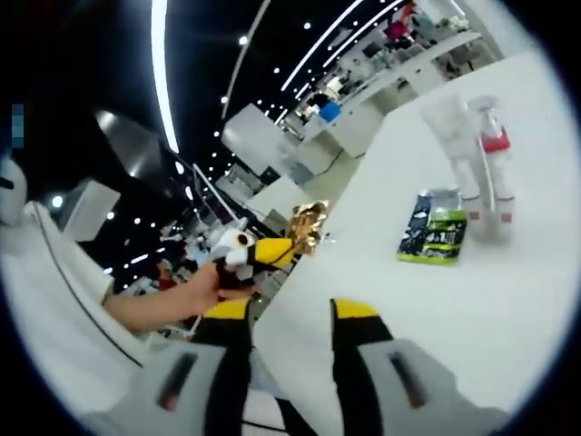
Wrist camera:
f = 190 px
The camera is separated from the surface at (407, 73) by 52.2 inches.
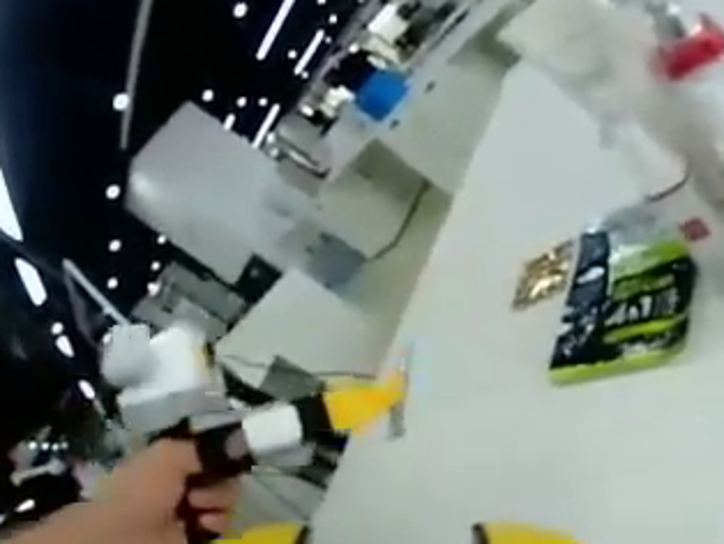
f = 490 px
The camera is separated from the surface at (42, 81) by 103.5 inches.
